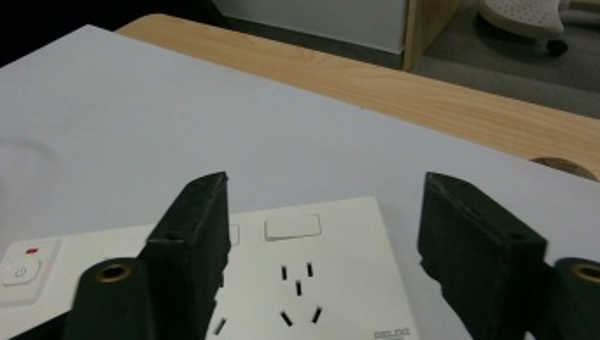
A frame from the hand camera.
lens-to-spot at (383, 72) distance - 15.1 inches
depth excess of the spot at (516, 16) over the spot at (72, 120) - 43.7 inches
depth reading for the spot at (301, 335) - 6.4 inches
the spot at (483, 81) z-depth - 54.2 inches
depth to the spot at (112, 256) - 7.9 inches
camera range to the spot at (23, 97) - 15.0 inches
real distance the spot at (483, 81) to the spot at (516, 16) - 12.5 inches
